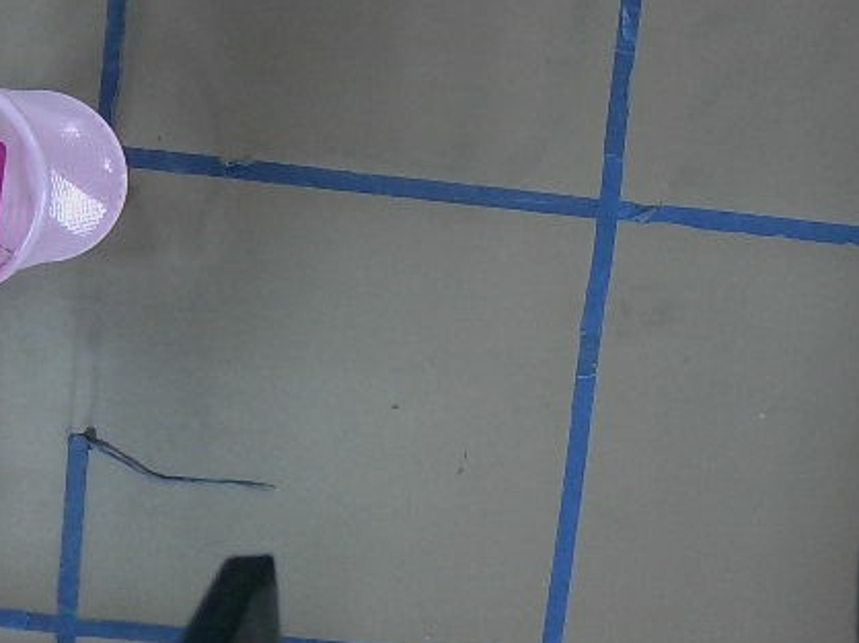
Compute the up-down displacement of the cup at (60, 177) from the gripper's pointing axis in the tool frame. If it isn't there, say "null".

Go 5.3 cm up.

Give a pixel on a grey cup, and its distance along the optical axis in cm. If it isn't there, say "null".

null

